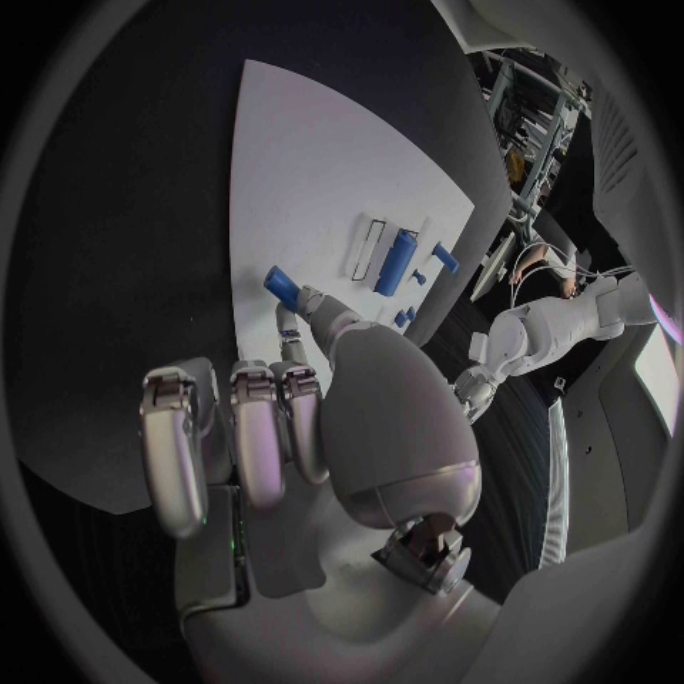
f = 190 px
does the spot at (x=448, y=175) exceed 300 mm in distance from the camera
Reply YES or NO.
NO.
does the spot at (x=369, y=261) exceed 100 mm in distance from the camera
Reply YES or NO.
YES.
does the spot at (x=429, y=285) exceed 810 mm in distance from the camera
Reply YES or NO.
NO.
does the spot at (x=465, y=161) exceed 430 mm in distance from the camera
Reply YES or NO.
NO.
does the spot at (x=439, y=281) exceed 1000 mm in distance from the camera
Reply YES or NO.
NO.
